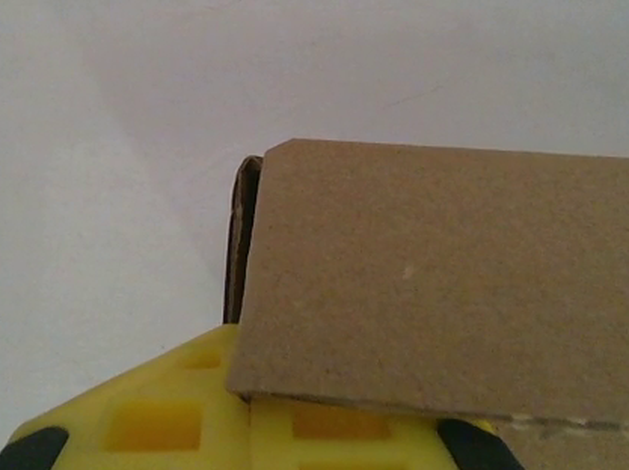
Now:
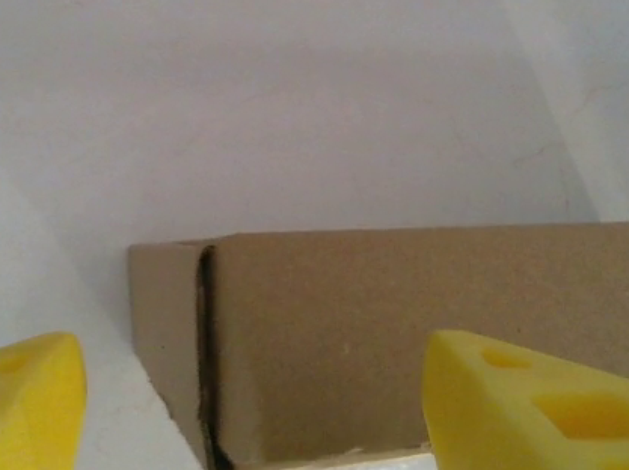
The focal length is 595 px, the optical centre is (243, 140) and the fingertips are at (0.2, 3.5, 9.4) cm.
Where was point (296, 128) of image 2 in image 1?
[461, 128]
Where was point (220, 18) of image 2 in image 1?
[368, 12]
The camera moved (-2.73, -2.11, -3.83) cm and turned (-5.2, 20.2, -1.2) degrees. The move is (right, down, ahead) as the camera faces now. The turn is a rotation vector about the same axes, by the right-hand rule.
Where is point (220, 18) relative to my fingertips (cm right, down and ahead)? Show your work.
In image 1: (368, 12)
Lens distortion: small
Without the rotation = (368, 12) rotated by (5.2, -20.2, 1.2) degrees = (159, -44)
Parallax in y = -44 - 18 = -62 px
Pixels from centre = -44 - 140 = -184 px
Depth = (focal length * move down - pixels from centre * move ahead) / parallax = (595 * (-2.11) - (-184) * (-3.83)) / (-62) = (-1255.45 - 704.72) / (-62) = -1960.17 / (-62) = 31.6 cm
Right of the camera = (x - centre x) * depth / focal length = (220 - 243) * 31.6 / 595 = -1.2 cm
Down from the camera = (y - centre y) * depth / focal length = (18 - 140) * 31.6 / 595 = -6.5 cm
Offset = (right, down, depth) - fingertips = (-1.2, -6.5, 31.6) - (0.2, 3.5, 9.4) = (-1.4, -10.0, 22.2) cm
Would closing now pinch that exact spot? no
